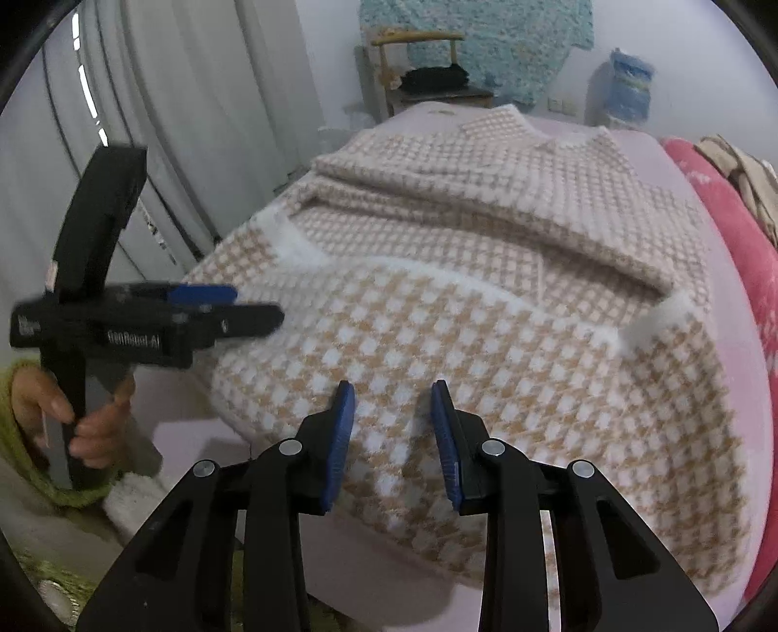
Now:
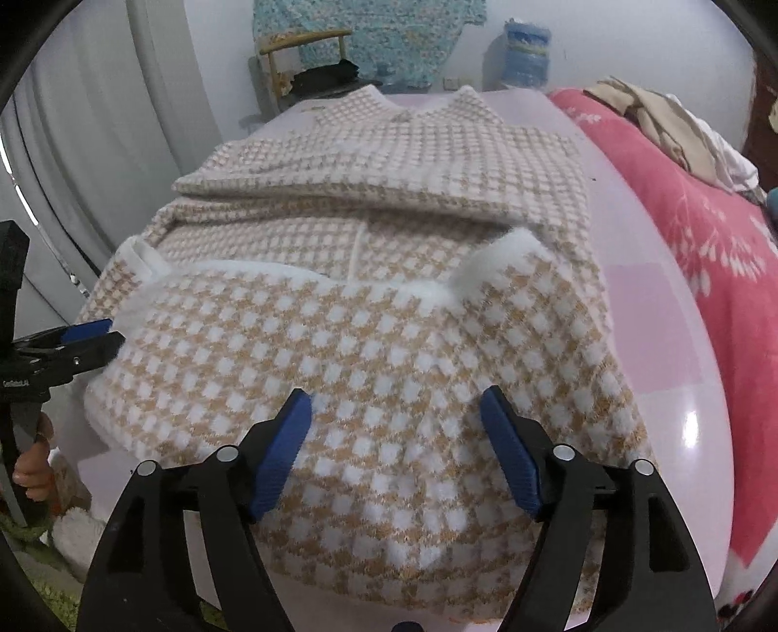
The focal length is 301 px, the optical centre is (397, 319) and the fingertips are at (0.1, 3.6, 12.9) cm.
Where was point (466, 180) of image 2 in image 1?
[625, 237]
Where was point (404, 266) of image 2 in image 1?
[579, 308]
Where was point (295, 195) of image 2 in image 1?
[471, 210]
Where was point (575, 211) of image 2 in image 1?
[703, 285]
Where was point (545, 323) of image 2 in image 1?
[694, 374]
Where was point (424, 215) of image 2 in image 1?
[587, 261]
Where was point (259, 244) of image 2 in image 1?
[432, 250]
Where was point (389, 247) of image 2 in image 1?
[560, 284]
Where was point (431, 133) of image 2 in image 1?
[583, 174]
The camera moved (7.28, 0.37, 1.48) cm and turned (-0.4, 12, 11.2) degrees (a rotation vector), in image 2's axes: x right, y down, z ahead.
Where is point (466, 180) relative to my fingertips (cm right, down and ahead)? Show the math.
In image 1: (625, 237)
Lens distortion: too large to triangulate
Depth ~ 19.1 cm
Right of the camera ~ 4.8 cm
Down from the camera ~ -9.7 cm
From the fingertips = (right, down, depth) - fingertips = (4.8, -9.7, 19.1) - (0.1, 3.6, 12.9) = (4.7, -13.3, 6.2) cm
Would the fingertips close on that exact spot? no
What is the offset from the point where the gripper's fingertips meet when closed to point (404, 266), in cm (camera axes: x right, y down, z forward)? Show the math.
In image 1: (579, 308)
Lens distortion: too large to triangulate
Depth ~ 17.8 cm
Right of the camera = (x - centre x) * depth / focal length = (404 - 397) * 17.8 / 301 = 0.4 cm
Down from the camera = (y - centre y) * depth / focal length = (266 - 319) * 17.8 / 301 = -3.1 cm
From the fingertips = (right, down, depth) - fingertips = (0.4, -3.1, 17.8) - (0.1, 3.6, 12.9) = (0.3, -6.7, 4.9) cm
Would the fingertips close on that exact spot? no
